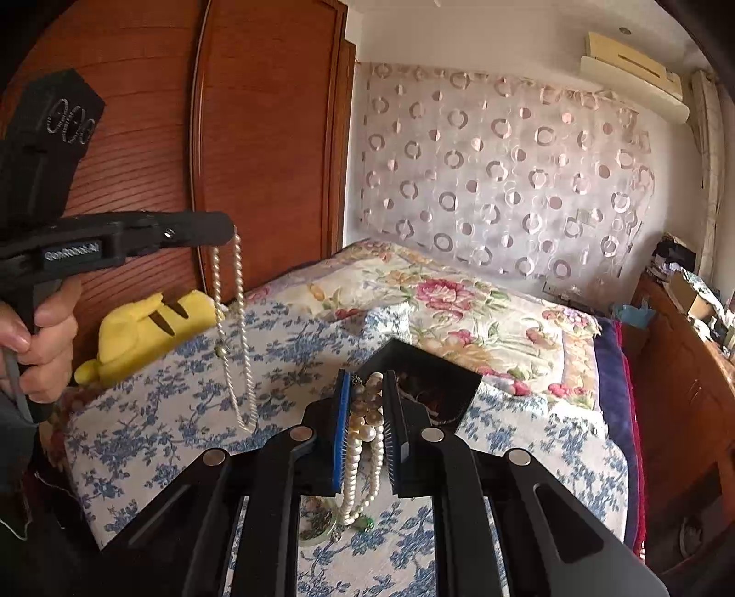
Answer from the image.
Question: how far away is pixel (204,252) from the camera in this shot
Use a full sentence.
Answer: Judging by eye, pixel (204,252) is 85.3 centimeters from the camera.

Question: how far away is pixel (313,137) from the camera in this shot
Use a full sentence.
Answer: Judging by eye, pixel (313,137) is 109.6 centimeters from the camera.

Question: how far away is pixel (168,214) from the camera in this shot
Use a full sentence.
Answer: Judging by eye, pixel (168,214) is 10.9 centimeters from the camera.

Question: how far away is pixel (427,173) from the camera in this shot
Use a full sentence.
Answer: Judging by eye, pixel (427,173) is 190.6 centimeters from the camera.

